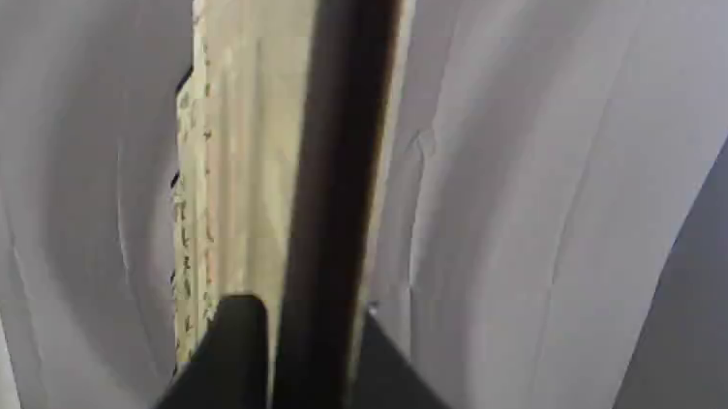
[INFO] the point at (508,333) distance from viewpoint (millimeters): 1666
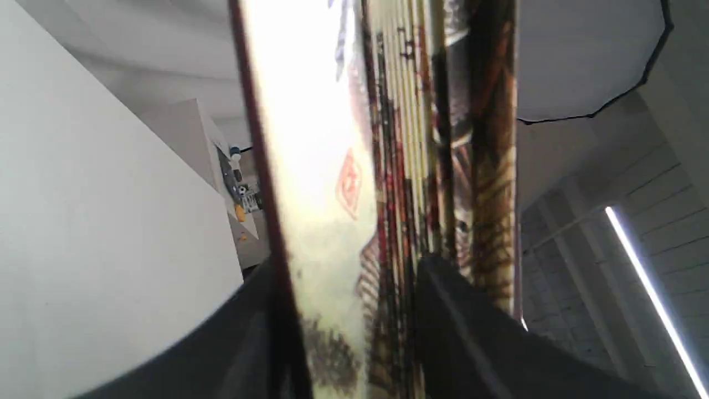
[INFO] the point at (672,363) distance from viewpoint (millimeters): 3396
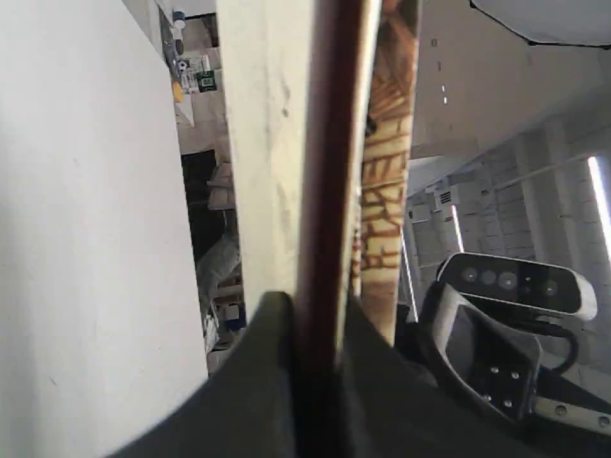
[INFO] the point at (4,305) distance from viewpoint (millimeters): 255
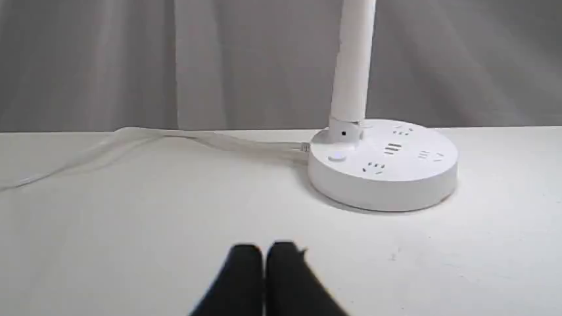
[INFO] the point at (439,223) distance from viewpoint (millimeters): 525
